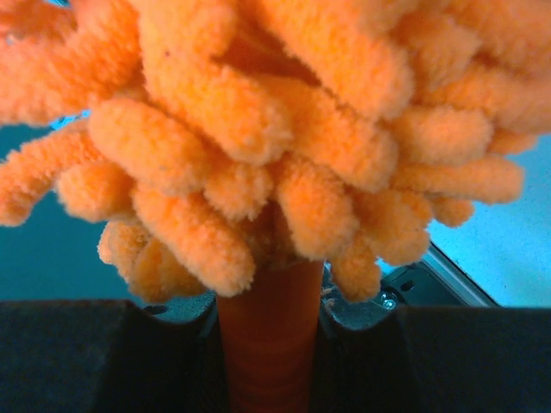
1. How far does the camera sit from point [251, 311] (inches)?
2.9
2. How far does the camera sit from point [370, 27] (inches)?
1.8
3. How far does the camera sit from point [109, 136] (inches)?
2.0
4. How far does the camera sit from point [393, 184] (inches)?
2.4
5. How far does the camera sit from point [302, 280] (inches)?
2.9
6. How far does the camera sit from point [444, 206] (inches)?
2.7
